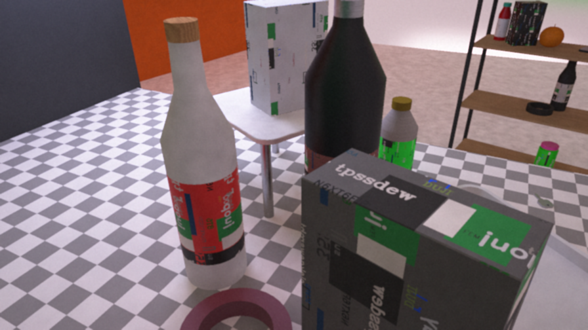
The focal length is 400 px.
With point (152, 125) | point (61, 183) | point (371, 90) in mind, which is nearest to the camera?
point (371, 90)

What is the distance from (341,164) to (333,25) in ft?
0.575

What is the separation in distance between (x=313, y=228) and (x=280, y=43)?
1.081 feet

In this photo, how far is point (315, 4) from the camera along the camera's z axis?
1.795ft

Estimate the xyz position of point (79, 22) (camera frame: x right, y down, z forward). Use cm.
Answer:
(-49.3, -32.8, 92.0)

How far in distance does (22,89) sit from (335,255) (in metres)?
0.848

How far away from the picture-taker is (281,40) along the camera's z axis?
54.1 centimetres

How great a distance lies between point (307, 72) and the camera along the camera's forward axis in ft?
1.403

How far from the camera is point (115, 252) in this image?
0.535 metres

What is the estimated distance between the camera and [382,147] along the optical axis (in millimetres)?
640

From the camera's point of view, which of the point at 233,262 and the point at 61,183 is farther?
the point at 61,183

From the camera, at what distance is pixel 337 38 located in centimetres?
39.5

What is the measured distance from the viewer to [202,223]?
1.397 ft

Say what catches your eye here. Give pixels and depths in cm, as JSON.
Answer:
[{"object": "bottle", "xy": [201, 167], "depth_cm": 39.3}, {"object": "key", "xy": [543, 202], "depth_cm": 61.5}, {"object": "box", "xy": [282, 50], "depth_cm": 54.8}]

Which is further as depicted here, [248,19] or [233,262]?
[248,19]

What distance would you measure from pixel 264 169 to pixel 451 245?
1.187 feet

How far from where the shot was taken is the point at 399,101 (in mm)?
608

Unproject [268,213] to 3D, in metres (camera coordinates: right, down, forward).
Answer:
(-0.038, 0.071, 0.590)
